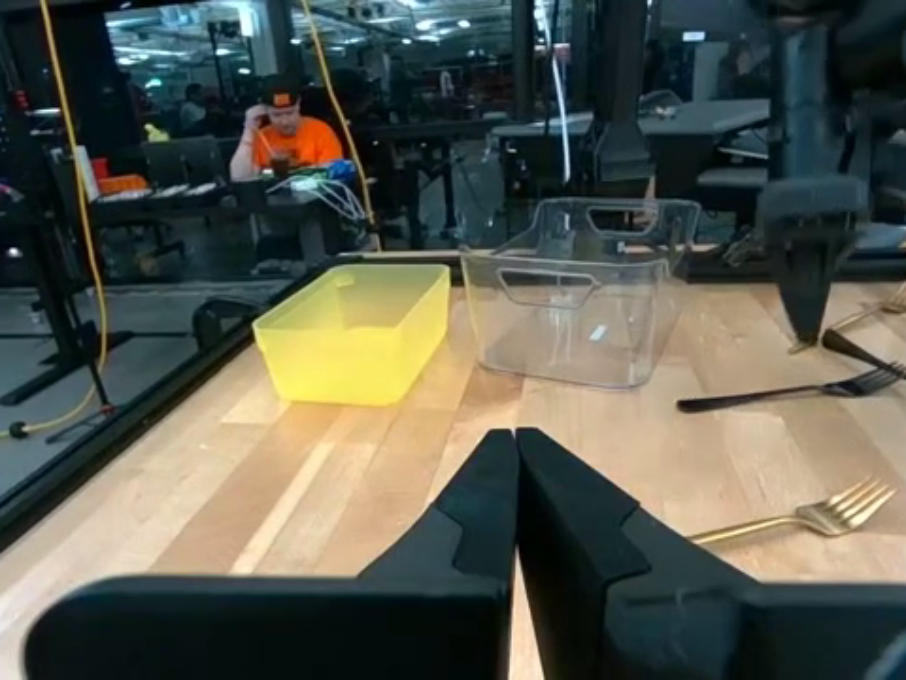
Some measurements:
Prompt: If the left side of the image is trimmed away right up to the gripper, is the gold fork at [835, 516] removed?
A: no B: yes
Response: A

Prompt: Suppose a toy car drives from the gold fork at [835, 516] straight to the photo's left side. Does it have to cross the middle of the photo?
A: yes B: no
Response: A

